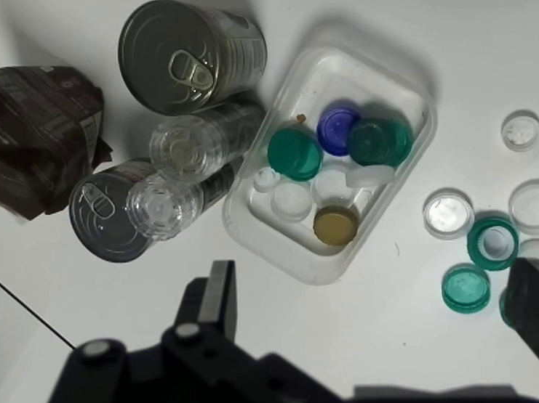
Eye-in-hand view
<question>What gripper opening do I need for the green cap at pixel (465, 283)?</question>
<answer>Approx. 0.039 m</answer>
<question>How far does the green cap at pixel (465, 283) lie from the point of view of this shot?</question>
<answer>Approx. 0.432 m</answer>
